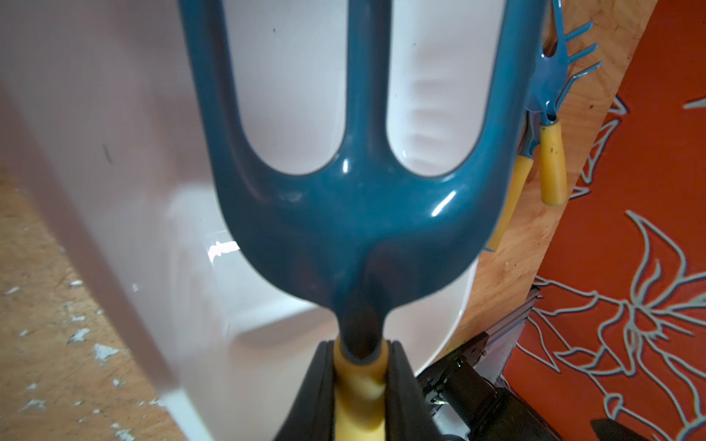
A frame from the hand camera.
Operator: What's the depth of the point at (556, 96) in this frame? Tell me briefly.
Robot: The distance between the lens and the point at (556, 96) is 0.24 meters.
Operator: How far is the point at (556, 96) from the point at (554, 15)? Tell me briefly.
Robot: Measured point to point, the point at (556, 96) and the point at (554, 15) are 0.06 meters apart.
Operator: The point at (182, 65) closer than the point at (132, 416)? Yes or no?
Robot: Yes
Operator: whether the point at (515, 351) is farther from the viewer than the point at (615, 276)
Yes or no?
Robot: Yes
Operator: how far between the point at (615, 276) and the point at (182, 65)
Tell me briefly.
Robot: The Euclidean distance from the point at (615, 276) to the point at (182, 65) measures 0.67 meters.
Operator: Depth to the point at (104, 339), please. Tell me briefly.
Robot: The range from the camera to the point at (104, 339) is 0.12 meters.
